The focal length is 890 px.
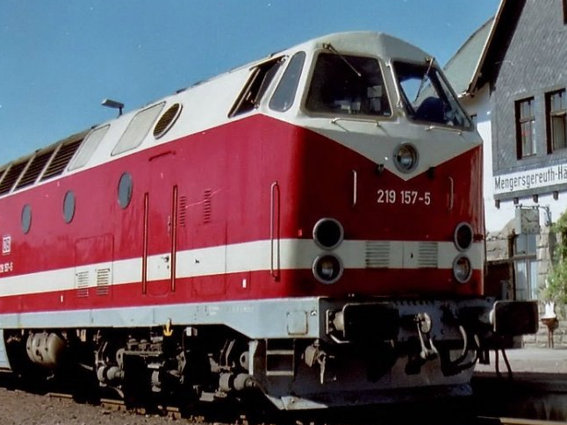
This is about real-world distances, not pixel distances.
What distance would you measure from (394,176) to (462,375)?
2.26 meters

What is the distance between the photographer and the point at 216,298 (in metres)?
9.60

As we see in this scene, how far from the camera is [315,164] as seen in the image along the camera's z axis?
8777 millimetres

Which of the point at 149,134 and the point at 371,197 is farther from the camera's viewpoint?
the point at 149,134

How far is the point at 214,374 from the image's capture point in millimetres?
10489

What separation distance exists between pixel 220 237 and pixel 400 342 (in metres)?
2.26

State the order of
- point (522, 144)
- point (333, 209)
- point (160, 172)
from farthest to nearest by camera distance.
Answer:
point (522, 144), point (160, 172), point (333, 209)

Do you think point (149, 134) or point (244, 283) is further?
point (149, 134)

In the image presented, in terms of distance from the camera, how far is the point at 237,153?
9.46m

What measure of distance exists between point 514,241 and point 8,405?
1449cm

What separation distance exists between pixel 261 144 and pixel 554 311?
14232 millimetres

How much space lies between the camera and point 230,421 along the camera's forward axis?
1082 centimetres

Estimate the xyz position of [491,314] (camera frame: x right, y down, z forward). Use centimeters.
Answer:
(211, 104, 907)

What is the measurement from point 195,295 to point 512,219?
15492mm

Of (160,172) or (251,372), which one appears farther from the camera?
(160,172)

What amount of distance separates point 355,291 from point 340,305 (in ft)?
1.45

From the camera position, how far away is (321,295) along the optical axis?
872 centimetres

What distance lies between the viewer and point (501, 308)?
9054 mm

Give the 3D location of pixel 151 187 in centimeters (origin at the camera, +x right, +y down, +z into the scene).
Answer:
(-163, -31, 1101)

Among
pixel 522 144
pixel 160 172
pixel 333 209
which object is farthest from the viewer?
pixel 522 144

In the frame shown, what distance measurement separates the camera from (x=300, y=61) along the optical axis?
9.32 metres

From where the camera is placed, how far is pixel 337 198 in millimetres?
8864

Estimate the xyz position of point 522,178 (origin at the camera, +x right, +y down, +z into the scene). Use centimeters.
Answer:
(629, -89, 2344)
